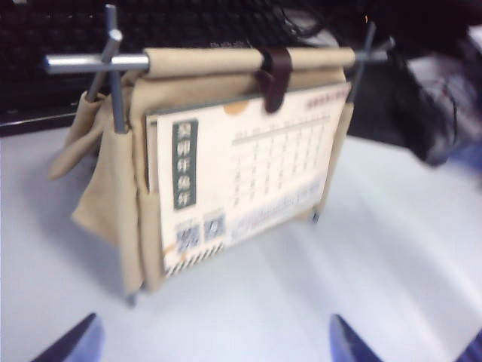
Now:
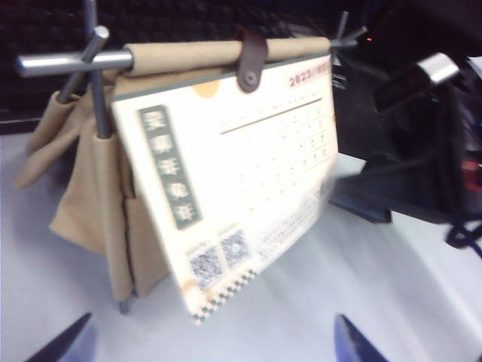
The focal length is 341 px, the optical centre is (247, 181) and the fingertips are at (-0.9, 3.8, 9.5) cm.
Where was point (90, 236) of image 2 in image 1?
[106, 224]
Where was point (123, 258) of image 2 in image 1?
[134, 244]
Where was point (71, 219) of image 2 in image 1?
[91, 209]
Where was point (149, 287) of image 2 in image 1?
[157, 276]
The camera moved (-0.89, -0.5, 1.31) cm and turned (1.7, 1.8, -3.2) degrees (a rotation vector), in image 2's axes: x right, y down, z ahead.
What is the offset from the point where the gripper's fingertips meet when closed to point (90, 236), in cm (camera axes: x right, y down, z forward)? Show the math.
Same point in image 1: (106, 224)
Lens distortion: small
Without the rotation = (106, 224) rotated by (-1.7, -1.8, 3.2) degrees = (90, 227)
Shift in y = 227 - 236 = -9 px, too small to triangulate
Estimated depth: about 19.7 cm
Right of the camera = (x - centre x) * depth / focal length = (90 - 247) * 19.7 / 341 = -9.1 cm
Down from the camera = (y - centre y) * depth / focal length = (236 - 181) * 19.7 / 341 = 3.2 cm
Offset = (right, down, depth) - fingertips = (-9.1, 3.2, 19.7) - (-0.9, 3.8, 9.5) = (-8.2, -0.6, 10.2) cm
Between the fingers? no
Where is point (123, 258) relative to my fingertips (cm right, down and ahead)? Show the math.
Same point in image 1: (134, 244)
Lens distortion: small, but the point shifts too little to triangulate reliably
Estimated depth: about 18.3 cm
Right of the camera = (x - centre x) * depth / focal length = (123 - 247) * 18.3 / 341 = -6.7 cm
Down from the camera = (y - centre y) * depth / focal length = (258 - 181) * 18.3 / 341 = 4.1 cm
Offset = (right, down, depth) - fingertips = (-6.7, 4.1, 18.3) - (-0.9, 3.8, 9.5) = (-5.8, 0.3, 8.8) cm
Between the fingers? no
